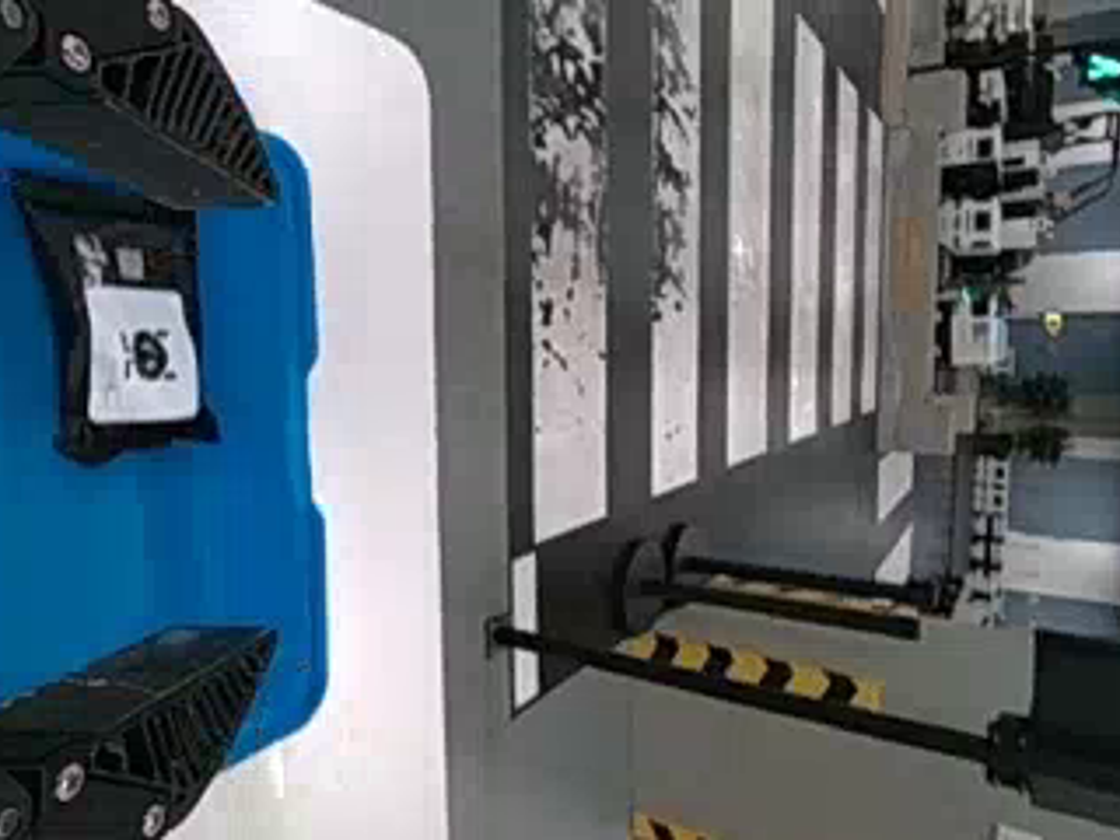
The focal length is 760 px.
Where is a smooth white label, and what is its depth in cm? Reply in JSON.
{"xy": [145, 358], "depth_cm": 36.9}
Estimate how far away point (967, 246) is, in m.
8.177
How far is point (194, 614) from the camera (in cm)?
43.6
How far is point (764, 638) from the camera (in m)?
2.533
